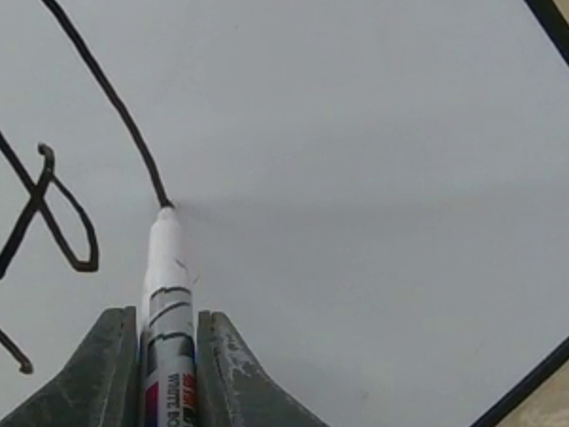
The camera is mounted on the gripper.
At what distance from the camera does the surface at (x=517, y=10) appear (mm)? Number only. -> 206
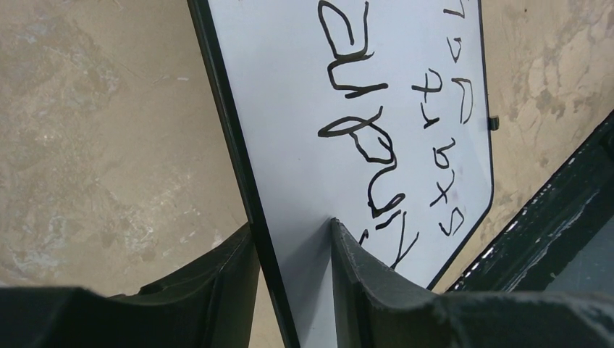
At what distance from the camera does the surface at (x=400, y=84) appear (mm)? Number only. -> 188
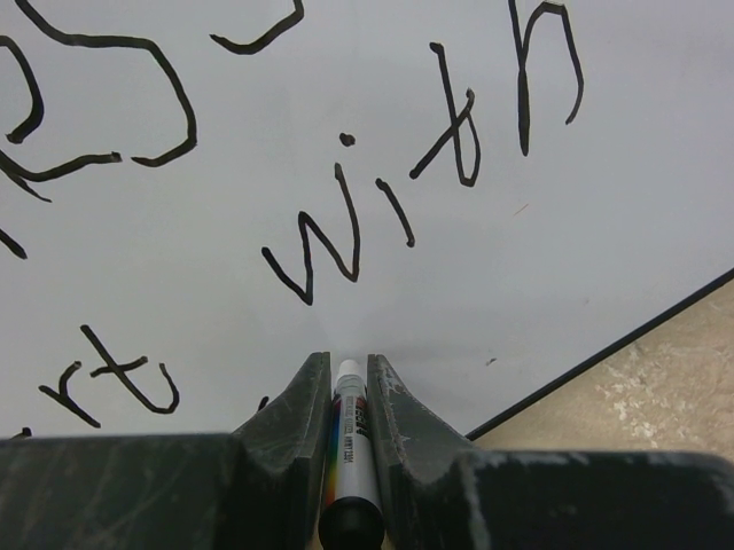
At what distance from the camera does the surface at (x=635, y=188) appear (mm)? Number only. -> 199
